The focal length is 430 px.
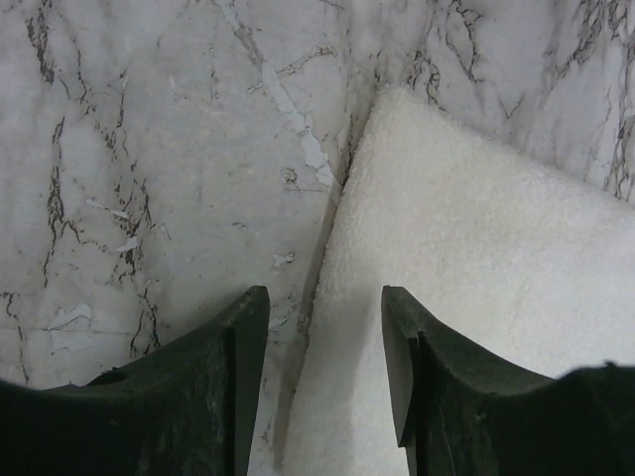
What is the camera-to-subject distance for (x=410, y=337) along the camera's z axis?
95mm

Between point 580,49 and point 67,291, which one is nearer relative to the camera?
point 67,291

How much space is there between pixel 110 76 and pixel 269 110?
0.049 metres

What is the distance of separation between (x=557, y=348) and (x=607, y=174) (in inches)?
4.31

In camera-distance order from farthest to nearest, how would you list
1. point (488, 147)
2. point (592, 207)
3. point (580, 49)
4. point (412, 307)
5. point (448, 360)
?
point (580, 49) → point (592, 207) → point (488, 147) → point (412, 307) → point (448, 360)

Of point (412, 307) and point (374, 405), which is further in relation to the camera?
point (374, 405)

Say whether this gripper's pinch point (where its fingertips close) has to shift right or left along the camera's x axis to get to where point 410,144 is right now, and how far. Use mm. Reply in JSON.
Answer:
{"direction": "right", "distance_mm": 32}

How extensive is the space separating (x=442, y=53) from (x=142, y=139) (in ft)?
0.415

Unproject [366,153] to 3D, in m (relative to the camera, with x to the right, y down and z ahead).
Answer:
(0.018, -0.031, 0.155)

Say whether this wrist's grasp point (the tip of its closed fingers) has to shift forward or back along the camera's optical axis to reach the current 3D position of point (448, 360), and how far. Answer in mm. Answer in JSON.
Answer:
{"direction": "back", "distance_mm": 69}

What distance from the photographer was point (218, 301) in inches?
5.86

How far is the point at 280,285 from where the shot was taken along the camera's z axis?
6.23 inches

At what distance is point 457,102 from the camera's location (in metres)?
0.187

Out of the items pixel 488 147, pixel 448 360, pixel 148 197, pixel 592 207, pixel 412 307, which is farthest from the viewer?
pixel 592 207

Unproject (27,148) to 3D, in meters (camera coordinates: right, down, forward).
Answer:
(-0.080, -0.025, 0.123)

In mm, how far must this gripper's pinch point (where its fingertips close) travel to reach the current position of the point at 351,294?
20

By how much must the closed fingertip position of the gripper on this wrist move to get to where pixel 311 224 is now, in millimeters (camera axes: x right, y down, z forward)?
(-5, -24, 13)

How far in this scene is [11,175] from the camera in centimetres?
12.2

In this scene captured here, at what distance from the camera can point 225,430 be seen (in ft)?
0.306

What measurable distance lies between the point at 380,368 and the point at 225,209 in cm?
9.0

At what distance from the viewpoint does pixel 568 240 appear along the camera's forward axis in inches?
7.80

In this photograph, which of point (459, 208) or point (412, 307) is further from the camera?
point (459, 208)

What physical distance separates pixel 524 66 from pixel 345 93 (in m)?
0.103

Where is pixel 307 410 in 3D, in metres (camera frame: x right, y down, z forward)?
(-0.004, 0.067, 0.166)

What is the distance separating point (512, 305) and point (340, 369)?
0.088 metres

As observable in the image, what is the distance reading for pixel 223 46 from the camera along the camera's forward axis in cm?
14.3

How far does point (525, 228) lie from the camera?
188 mm
